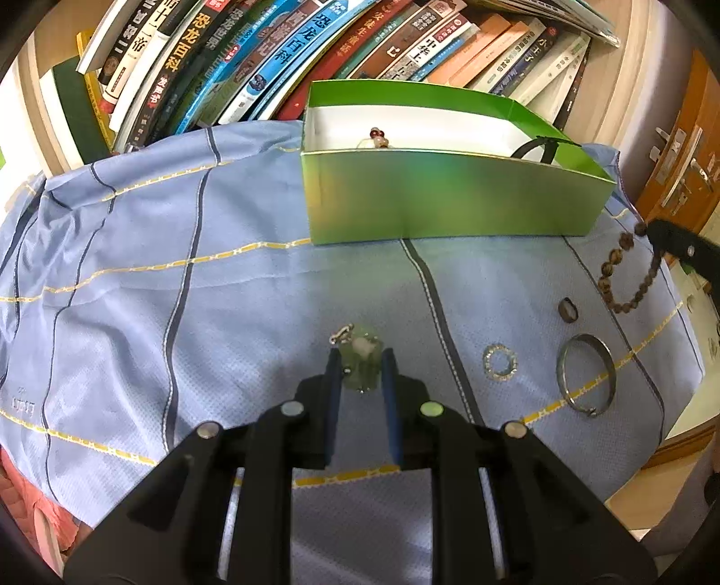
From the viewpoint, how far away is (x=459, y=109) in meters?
0.292

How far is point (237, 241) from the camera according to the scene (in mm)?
198

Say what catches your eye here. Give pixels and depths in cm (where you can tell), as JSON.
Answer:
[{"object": "dark ring", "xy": [569, 310]}, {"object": "black strap", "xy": [535, 148]}, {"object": "metal bangle", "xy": [584, 372]}, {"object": "pale green pendant", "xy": [363, 360], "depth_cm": 12.2}, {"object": "sparkly ring", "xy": [500, 361]}, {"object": "blue cloth", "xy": [180, 270], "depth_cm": 18.1}]

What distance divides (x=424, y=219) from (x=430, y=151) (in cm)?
5.4

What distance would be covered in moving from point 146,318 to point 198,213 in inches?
4.42

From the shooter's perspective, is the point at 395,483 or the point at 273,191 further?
the point at 273,191

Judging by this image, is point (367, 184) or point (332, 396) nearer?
point (332, 396)

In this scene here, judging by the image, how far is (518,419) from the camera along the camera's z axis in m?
0.126

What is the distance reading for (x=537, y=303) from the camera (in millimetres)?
172

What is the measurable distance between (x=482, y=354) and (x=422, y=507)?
9.4 cm

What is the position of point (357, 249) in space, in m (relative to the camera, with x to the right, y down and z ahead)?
(-0.001, -0.027, 0.194)

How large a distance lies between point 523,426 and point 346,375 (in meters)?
0.081

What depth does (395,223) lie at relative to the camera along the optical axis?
186 millimetres

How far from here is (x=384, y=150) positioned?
0.454ft

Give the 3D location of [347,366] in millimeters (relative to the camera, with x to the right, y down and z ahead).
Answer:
(-6, 36, 123)

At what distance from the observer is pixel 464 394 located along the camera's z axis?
0.450 feet

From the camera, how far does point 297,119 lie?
29.1 centimetres

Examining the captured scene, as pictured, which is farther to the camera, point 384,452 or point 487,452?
point 384,452
